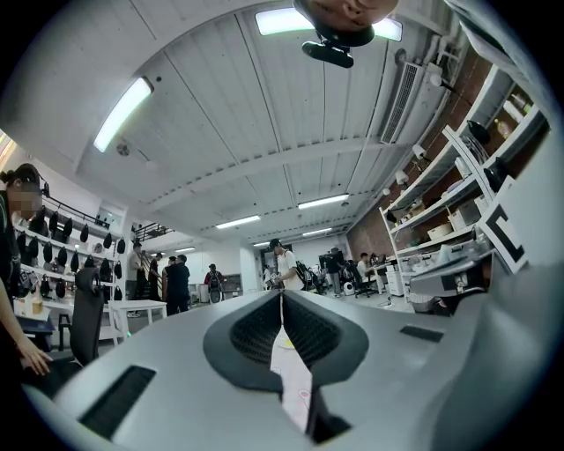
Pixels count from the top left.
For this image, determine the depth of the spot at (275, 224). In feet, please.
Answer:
In this image, the depth of the spot at (275, 224) is roughly 16.3 ft.
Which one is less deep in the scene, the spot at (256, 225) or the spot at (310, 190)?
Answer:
When the spot at (256, 225) and the spot at (310, 190) are compared by distance to the camera, the closer is the spot at (310, 190).
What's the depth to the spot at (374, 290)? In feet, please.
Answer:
From the lens, the spot at (374, 290) is about 10.7 ft away.
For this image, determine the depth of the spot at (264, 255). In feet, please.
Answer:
In this image, the depth of the spot at (264, 255) is roughly 17.8 ft.
